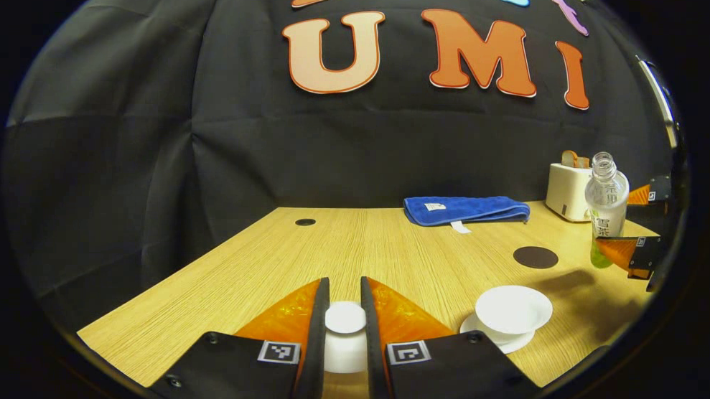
the lid at 345,317 camera range - 108mm
point 442,125 distance to camera - 595mm
point 344,263 distance from viewpoint - 418mm
farther item, point 512,176 vs point 431,26 - Point 512,176
viewer distance to point 426,95 - 574mm
point 264,46–the lid at 345,317 distance - 824mm
point 344,263 → point 426,95 length - 544mm
